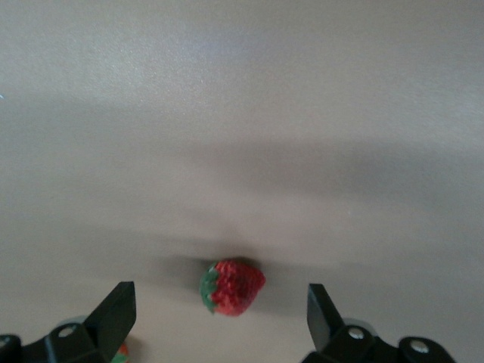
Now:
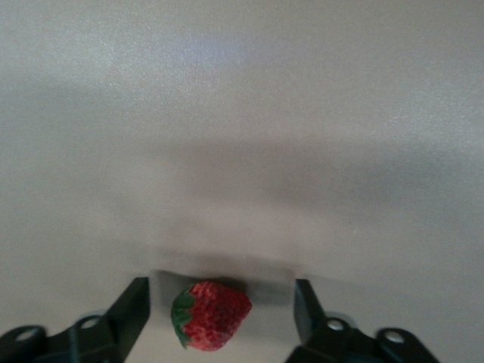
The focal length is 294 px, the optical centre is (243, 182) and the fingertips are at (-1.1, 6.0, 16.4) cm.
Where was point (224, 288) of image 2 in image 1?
[242, 265]
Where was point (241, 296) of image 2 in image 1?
[257, 271]
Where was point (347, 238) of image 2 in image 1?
[346, 223]
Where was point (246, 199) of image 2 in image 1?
[257, 189]
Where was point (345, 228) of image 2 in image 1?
[344, 213]
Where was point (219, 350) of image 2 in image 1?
[241, 316]
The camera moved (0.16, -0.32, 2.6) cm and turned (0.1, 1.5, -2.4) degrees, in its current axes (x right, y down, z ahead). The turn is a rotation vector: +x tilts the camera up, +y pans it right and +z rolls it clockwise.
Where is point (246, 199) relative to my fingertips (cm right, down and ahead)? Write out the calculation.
Same point in image 1: (257, 189)
Lens distortion: small
With the camera's turn undone = (257, 189) rotated by (-0.1, -1.5, 2.4) degrees = (249, 190)
Shift in y = 190 - 199 = -9 px, too small to triangulate
Estimated depth ~ 14.6 cm
Right of the camera = (x - centre x) * depth / focal length = (246 - 243) * 14.6 / 294 = 0.1 cm
Down from the camera = (y - centre y) * depth / focal length = (199 - 182) * 14.6 / 294 = 0.8 cm
Offset = (right, down, depth) - fingertips = (0.1, 0.8, 14.6) - (-1.1, 6.0, 16.4) = (1.2, -5.2, -1.8) cm
If I closed now, would that point be between the fingertips? no
